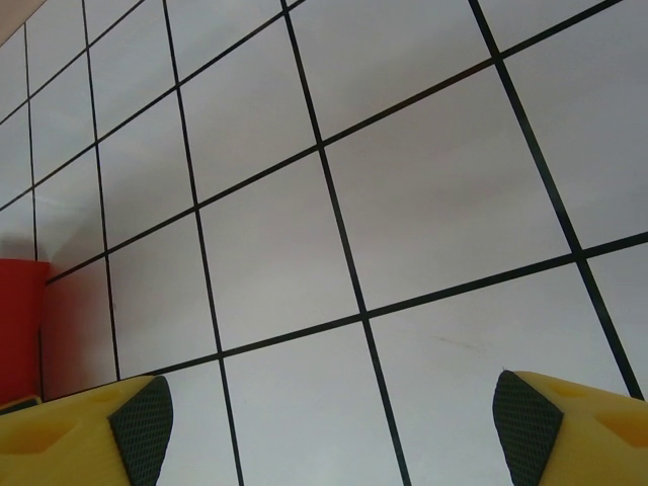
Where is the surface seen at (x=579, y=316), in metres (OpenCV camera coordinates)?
(0.105, 0.028, 0.162)

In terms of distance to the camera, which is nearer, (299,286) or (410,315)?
(410,315)

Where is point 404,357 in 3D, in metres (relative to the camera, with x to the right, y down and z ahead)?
(0.039, 0.054, 0.194)

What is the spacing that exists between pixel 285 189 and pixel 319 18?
0.354ft

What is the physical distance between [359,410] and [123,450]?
0.478ft

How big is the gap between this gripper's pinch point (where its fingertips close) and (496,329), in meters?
0.112

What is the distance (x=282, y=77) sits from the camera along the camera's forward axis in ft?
0.824

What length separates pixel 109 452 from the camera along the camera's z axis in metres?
0.070

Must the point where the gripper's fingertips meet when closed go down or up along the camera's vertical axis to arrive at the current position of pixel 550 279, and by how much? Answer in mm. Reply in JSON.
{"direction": "up", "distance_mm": 21}

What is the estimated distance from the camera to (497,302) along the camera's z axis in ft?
0.582

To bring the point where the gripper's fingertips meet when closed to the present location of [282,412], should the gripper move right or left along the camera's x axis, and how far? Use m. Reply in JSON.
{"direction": "left", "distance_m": 0.025}

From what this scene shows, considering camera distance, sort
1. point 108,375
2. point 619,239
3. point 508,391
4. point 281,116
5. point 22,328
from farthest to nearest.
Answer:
point 22,328
point 108,375
point 281,116
point 619,239
point 508,391

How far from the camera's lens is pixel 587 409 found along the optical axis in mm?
70

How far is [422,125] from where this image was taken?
204mm

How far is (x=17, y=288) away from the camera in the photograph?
0.334 metres

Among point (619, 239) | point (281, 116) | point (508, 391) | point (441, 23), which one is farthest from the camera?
point (281, 116)

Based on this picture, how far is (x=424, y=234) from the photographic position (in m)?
0.197

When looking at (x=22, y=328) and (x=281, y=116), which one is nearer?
(x=281, y=116)

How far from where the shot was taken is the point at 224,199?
10.31 inches

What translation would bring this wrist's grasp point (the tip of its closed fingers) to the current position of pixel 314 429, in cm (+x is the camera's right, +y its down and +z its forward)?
(-0.7, 6.2, 11.8)

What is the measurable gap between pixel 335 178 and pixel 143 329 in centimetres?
17.6

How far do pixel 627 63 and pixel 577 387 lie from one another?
0.511 feet

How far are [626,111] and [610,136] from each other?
0.011 m

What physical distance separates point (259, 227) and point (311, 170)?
1.86 inches

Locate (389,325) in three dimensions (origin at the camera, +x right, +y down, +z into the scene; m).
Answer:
(0.033, 0.039, 0.199)

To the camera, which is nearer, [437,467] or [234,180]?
[437,467]

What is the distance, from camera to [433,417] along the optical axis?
18.4 cm
